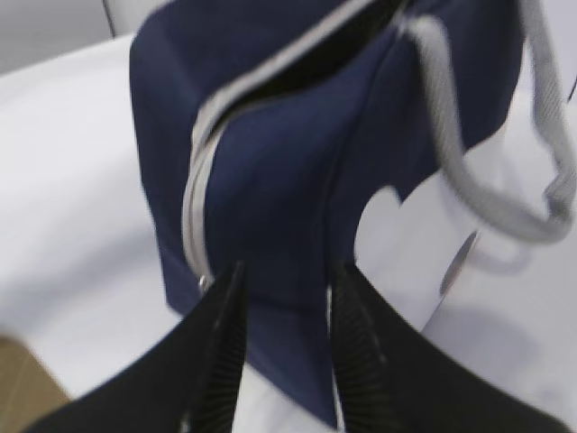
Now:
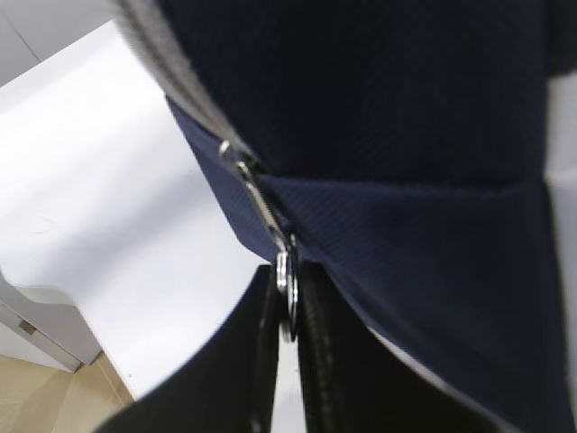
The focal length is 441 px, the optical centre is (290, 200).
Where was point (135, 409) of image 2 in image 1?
on the gripper
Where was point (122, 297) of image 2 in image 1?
[62, 339]
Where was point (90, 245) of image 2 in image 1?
[29, 293]
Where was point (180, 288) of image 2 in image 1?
[112, 336]
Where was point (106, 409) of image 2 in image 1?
out of view
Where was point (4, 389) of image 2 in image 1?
out of view
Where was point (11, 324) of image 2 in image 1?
out of view
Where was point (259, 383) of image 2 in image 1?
on the gripper
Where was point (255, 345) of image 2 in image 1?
on the gripper
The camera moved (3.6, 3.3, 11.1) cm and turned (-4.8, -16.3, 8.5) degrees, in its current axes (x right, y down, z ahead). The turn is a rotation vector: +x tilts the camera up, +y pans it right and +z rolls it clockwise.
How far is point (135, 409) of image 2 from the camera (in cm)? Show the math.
Same point in image 1: it moves with the camera, so can't triangulate
Estimated depth: about 6.0 cm
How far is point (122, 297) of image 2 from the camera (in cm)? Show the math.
Same point in image 1: (62, 339)
Lens distortion: small
Without the rotation = (62, 339) rotated by (4.8, 16.3, -8.5) degrees = (224, 309)
Shift in x = 224 - 122 = 102 px
Pixels from centre = 224 - 290 = -66 px
Depth = (focal length * move right - pixels from centre * move ahead) / shift = (441 * 3.6 - (-66) * 11.1) / 102 = (1587.6 - (-732.6)) / 102 = 2320.2 / 102 = 22.7 cm
